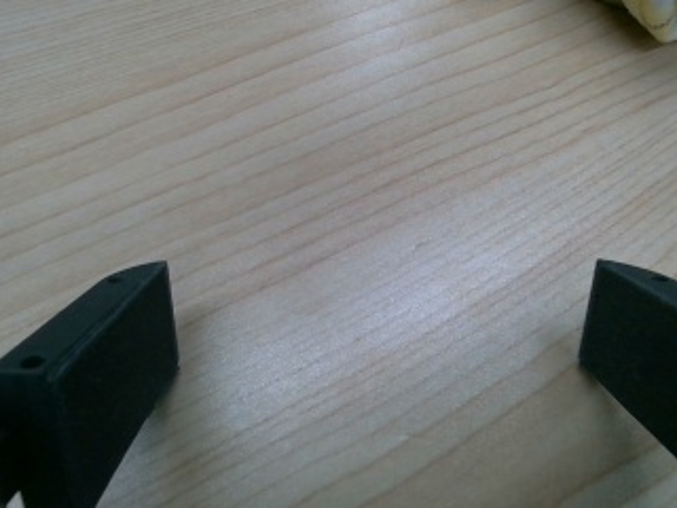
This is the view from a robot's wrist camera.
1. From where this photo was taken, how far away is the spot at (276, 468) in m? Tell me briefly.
The scene depth at the spot at (276, 468) is 0.09 m.
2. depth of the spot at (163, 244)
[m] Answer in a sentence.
From the lens, the spot at (163, 244) is about 0.11 m away.
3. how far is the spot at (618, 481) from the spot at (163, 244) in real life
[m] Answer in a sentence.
The actual distance between the spot at (163, 244) and the spot at (618, 481) is close to 0.11 m.
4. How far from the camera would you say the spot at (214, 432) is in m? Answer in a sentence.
Seen from the camera, the spot at (214, 432) lies at a depth of 0.09 m.
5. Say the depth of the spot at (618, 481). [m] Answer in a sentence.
The camera is separated from the spot at (618, 481) by 0.09 m.
